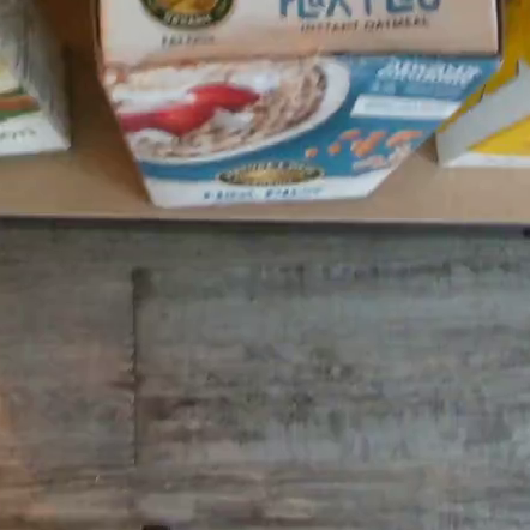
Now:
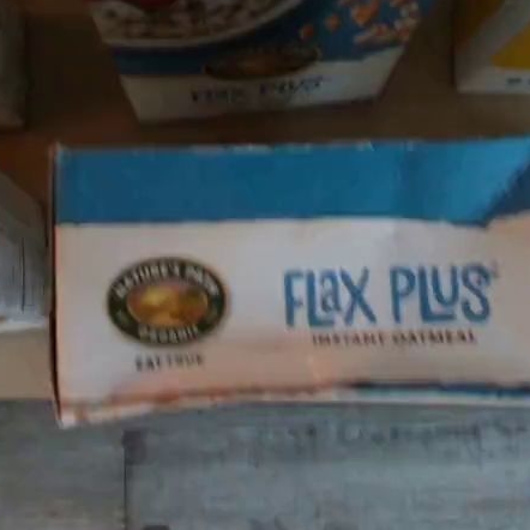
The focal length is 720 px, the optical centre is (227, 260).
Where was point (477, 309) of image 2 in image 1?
[430, 1]
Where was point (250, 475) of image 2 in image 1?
[245, 307]
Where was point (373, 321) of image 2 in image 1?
[349, 13]
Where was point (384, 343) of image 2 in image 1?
[357, 29]
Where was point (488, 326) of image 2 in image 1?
[438, 13]
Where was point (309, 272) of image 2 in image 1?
out of view
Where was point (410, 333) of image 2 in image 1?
[378, 21]
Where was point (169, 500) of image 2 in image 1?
[173, 329]
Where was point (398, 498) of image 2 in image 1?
[376, 327]
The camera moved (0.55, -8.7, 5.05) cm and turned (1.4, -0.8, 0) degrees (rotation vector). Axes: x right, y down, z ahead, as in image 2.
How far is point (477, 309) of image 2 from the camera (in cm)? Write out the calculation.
Match in image 1: (430, 1)
Lens distortion: small
With the camera's turn undone = (430, 1) rotated by (-1.4, 0.8, 0) degrees = (439, 20)
Shift in y = 20 - 309 = -289 px
Pixels from centre = 20 - 260 = -240 px
Depth = (focal length × move down - pixels from centre × move ahead) / shift = (720 × (-8.7) - (-240) × 5.05) / (-289) = (-6264 - (-1212)) / (-289) = -5052 / (-289) = 17.5 cm
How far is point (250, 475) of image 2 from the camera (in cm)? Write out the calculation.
Match in image 1: (245, 307)
Lens distortion: small
With the camera's turn undone = (245, 307) rotated by (-1.4, 0.8, 0) degrees = (255, 325)
Shift in y = 325 - 475 = -150 px
Pixels from centre = 325 - 260 = 65 px
Depth = (focal length × move down - pixels from centre × move ahead) / shift = (720 × (-8.7) - 65 × 5.05) / (-150) = (-6264 - 328.25) / (-150) = -6592.25 / (-150) = 43.9 cm
